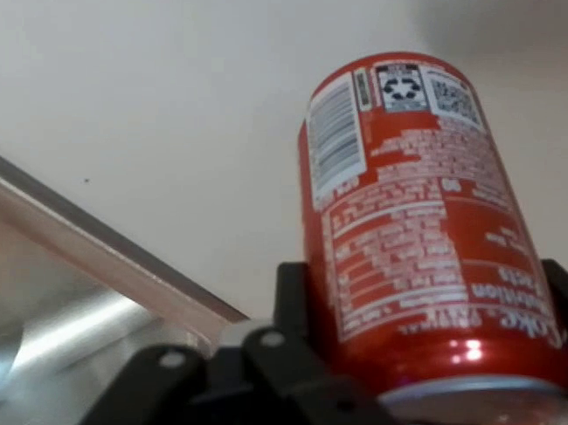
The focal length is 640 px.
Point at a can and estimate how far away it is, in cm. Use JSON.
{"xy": [432, 311], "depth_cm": 12.0}
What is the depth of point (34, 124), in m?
0.256
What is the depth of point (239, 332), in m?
0.135
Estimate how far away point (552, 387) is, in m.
0.118
